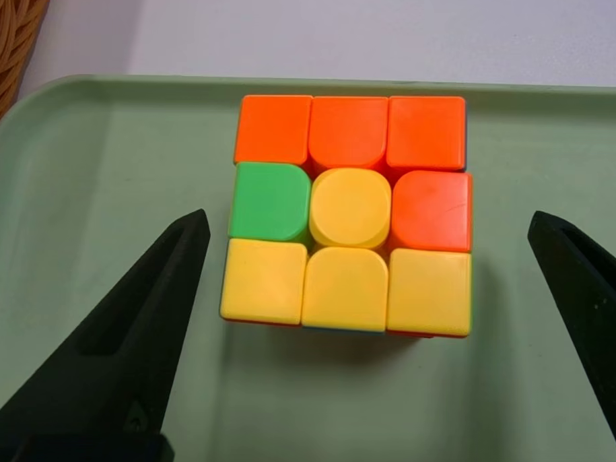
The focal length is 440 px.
Would you say the spot at (172, 84) sits under 330 millimeters away from the camera?
yes
Would you say the spot at (392, 295) sits under 60 millimeters away from the camera?
no
Would you say the spot at (477, 267) sits under 70 millimeters away from the camera?
no
